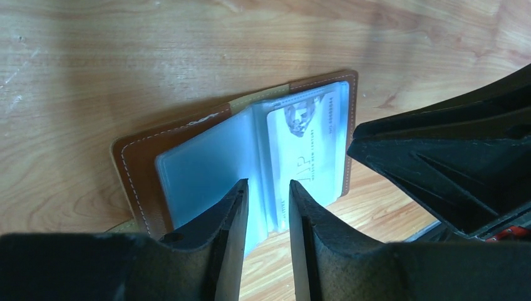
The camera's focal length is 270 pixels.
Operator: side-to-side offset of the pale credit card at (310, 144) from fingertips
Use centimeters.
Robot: Right 2.7 centimeters.
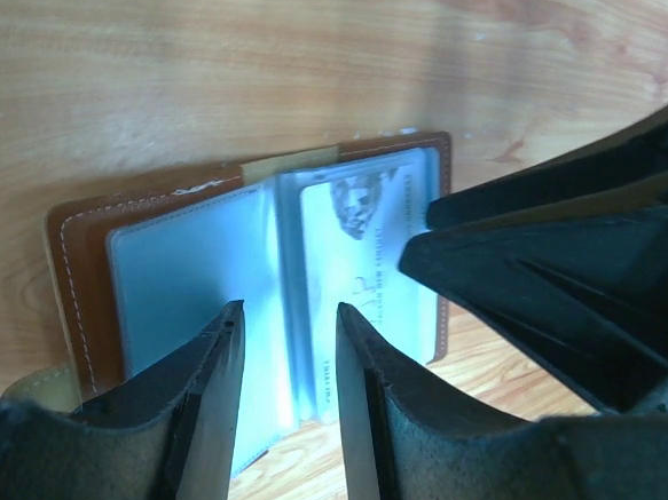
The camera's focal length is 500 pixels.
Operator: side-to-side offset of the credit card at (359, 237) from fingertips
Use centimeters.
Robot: Right 2.5 centimeters.
